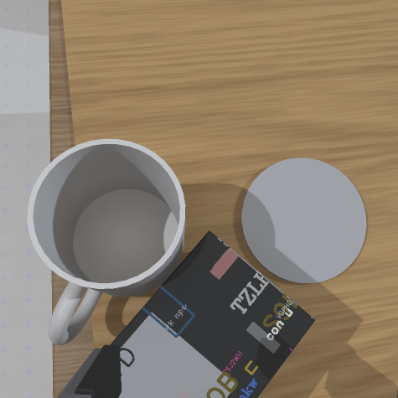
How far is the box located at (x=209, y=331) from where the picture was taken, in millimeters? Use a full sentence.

The estimated depth of the box located at (x=209, y=331) from the camera is 289 millimeters.

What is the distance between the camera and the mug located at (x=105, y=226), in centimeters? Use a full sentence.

From where the picture was taken, the mug located at (x=105, y=226) is about 38.3 centimeters away.

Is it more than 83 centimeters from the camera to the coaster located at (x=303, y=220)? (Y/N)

N

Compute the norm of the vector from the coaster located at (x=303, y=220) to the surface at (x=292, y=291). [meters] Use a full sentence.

The real-world distance between the coaster located at (x=303, y=220) and the surface at (x=292, y=291) is approximately 0.055 meters.

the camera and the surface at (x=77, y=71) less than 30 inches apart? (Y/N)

Y

